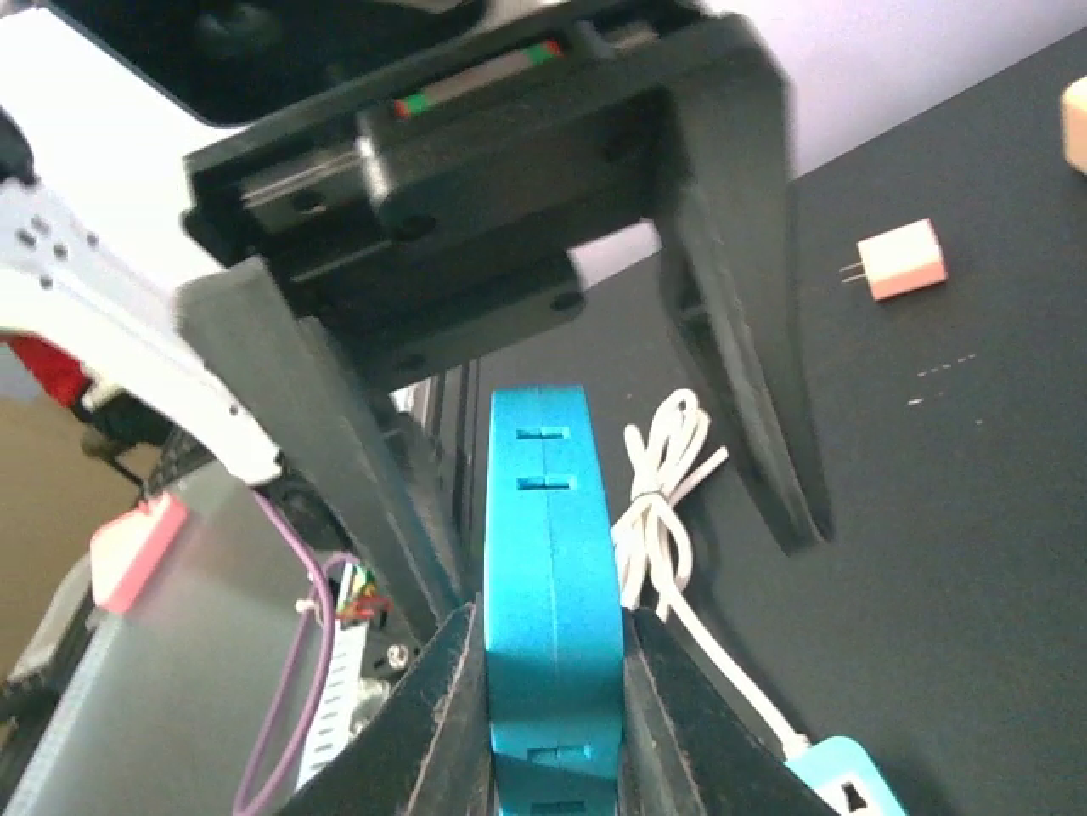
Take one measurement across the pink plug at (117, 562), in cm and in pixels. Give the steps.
Physical size ~ 13.6 cm
Edges: (95, 599), (158, 496)
Size in the image = sqrt((158 - 95)**2 + (599 - 496)**2) = 121 px
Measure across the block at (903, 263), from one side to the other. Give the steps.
Physical size ~ 4.1 cm
Edges: (893, 230), (911, 290)
Size in the image = sqrt((911 - 893)**2 + (290 - 230)**2) = 63 px
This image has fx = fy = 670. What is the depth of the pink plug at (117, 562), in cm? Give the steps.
Distance = focal length * physical size / size in the image = 670 * 13.6 / 121 = 75.3 cm
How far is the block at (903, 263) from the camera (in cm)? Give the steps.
Distance = focal length * physical size / size in the image = 670 * 4.1 / 63 = 43.6 cm
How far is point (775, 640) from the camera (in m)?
0.332
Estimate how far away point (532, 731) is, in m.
0.080
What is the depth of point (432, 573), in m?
0.120
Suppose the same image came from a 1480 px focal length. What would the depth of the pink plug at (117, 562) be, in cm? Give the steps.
Distance = focal length * physical size / size in the image = 1480 * 13.6 / 121 = 166.3 cm
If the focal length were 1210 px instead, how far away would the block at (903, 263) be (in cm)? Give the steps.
Distance = focal length * physical size / size in the image = 1210 * 4.1 / 63 = 78.7 cm
